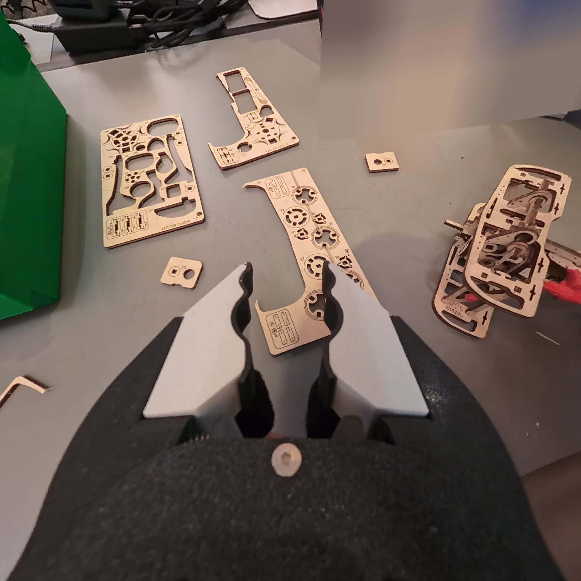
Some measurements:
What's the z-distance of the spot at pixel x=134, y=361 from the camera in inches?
3.0 inches

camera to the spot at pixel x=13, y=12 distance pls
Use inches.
61.5 inches

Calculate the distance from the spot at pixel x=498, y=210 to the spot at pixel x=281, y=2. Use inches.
19.5 inches

